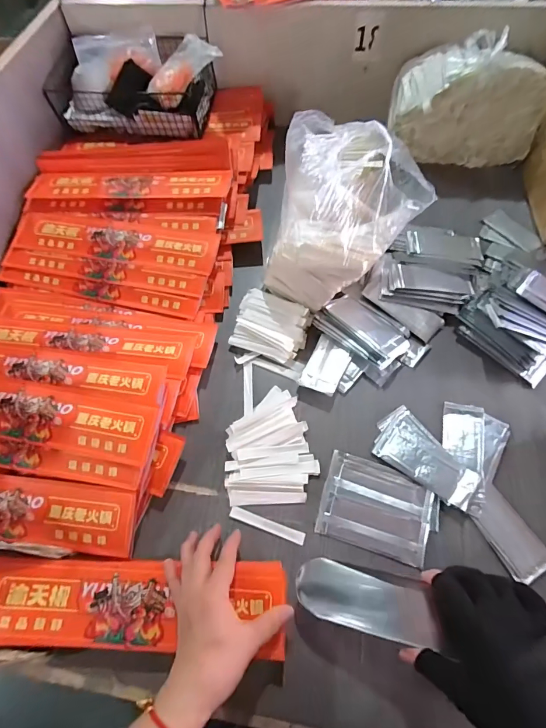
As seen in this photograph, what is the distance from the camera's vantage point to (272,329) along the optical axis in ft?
1.793

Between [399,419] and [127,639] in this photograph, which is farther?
[399,419]

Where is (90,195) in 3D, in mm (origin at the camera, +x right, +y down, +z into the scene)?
(-299, -277, 618)

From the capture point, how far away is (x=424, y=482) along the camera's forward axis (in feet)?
1.491

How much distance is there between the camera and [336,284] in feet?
1.716

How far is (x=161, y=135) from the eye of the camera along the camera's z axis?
2.284 feet

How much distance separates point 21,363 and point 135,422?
18.6cm

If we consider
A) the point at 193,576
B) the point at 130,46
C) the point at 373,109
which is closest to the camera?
the point at 193,576

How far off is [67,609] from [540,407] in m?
0.626

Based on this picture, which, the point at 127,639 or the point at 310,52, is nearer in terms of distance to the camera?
the point at 127,639

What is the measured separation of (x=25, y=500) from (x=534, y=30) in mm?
1015

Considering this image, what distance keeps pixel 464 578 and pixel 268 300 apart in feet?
1.351

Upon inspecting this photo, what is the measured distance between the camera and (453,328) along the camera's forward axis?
0.557m

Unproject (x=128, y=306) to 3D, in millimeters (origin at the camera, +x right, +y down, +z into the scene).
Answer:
(-221, -88, 575)

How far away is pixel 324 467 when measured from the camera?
1.553 ft

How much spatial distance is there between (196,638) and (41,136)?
80.2 centimetres

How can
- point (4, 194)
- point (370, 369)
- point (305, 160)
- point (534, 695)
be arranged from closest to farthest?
point (534, 695) → point (305, 160) → point (370, 369) → point (4, 194)

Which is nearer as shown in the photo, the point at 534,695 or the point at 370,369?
the point at 534,695

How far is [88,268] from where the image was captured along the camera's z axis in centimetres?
59.0

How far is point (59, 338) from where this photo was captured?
21.34 inches

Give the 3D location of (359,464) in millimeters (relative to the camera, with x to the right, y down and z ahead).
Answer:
(108, 127, 474)

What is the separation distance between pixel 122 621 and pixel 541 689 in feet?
1.213

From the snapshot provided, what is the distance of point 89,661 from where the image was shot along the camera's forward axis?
0.396m
